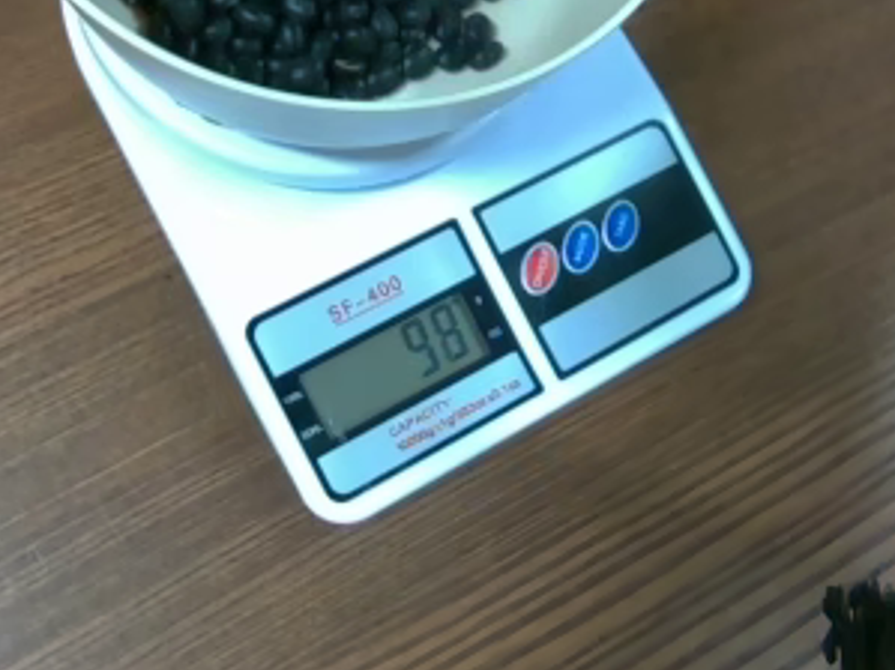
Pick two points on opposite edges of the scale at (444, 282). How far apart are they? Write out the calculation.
Actual size ~ 14.9 cm
Edge pixels: (189, 275), (626, 44)
Size in pixels = sqrt((626 - 189)**2 + (275 - 44)**2) = 494 px
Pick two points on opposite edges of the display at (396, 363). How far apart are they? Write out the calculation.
Actual size ~ 5.1 cm
Edge pixels: (314, 410), (473, 321)
Size in pixels = sqrt((473 - 314)**2 + (410 - 321)**2) = 182 px
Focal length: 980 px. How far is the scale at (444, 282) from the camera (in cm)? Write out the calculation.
Distance = focal length * actual size / size in pixels = 980 * 14.9 / 494 = 29.6 cm
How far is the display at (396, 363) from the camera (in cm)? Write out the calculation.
Distance = focal length * actual size / size in pixels = 980 * 5.1 / 182 = 27.5 cm
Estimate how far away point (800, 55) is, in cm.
33.6
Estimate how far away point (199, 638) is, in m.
0.26
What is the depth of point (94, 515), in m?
0.27
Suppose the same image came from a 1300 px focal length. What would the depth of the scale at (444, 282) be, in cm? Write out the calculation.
Distance = focal length * actual size / size in pixels = 1300 * 14.9 / 494 = 39.2 cm
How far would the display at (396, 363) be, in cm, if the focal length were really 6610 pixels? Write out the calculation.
Distance = focal length * actual size / size in pixels = 6610 * 5.1 / 182 = 185.2 cm
